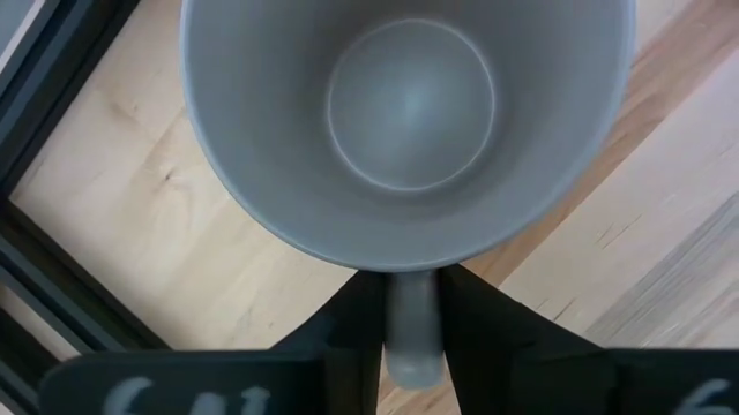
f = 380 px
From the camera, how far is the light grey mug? 12.6 cm
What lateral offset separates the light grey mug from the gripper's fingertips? 0.1 cm to the left
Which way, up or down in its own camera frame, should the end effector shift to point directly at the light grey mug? up
